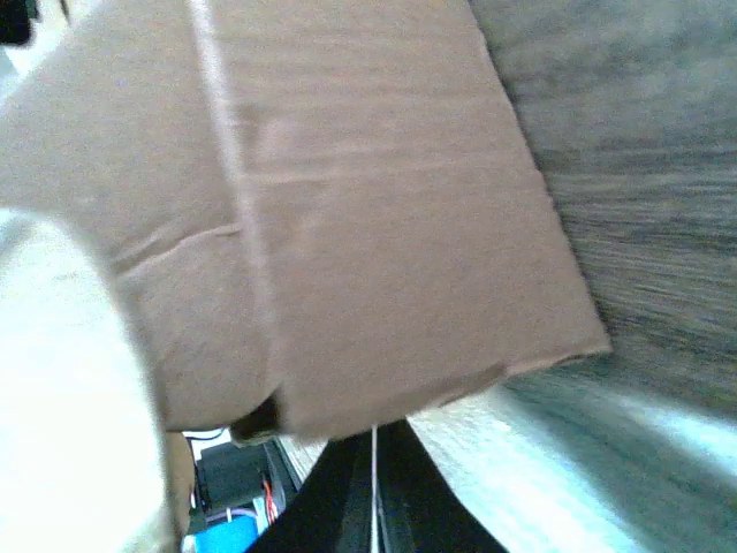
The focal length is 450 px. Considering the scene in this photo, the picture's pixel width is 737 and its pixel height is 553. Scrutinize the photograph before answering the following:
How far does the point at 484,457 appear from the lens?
11.2cm

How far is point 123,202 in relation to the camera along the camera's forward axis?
0.06 m

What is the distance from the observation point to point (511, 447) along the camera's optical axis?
3.97 inches

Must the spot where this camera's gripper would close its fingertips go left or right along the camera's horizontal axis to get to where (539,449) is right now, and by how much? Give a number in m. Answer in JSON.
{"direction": "right", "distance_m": 0.034}

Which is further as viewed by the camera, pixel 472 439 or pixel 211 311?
pixel 472 439

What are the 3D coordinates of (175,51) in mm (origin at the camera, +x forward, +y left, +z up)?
(66, 28, 33)

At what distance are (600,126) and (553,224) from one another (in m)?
0.02

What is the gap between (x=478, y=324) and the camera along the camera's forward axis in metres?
0.07

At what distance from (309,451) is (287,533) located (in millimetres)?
268

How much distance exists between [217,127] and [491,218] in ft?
0.14

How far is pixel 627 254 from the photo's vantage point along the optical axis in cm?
6.7

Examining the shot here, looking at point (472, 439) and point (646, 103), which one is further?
point (472, 439)

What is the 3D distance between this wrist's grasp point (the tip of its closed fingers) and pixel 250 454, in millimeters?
398

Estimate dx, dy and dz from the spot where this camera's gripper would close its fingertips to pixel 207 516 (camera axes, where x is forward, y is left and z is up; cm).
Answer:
(33.8, 15.6, -19.9)

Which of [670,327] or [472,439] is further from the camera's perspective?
[472,439]

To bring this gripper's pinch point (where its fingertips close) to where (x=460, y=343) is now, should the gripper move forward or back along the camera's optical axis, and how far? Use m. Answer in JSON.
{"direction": "back", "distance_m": 0.032}

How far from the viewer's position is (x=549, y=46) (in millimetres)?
73

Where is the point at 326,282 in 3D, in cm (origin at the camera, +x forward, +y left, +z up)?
(5.9, 0.5, -0.1)

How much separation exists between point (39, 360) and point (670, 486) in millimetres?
90

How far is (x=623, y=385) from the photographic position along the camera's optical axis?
7.2 centimetres

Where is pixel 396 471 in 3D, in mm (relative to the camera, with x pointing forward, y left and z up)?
(69, -5, -30)

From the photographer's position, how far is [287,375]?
5.5 cm

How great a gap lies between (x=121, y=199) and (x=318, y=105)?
0.100 ft

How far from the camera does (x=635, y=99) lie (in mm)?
62

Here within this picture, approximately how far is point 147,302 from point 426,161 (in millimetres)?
45
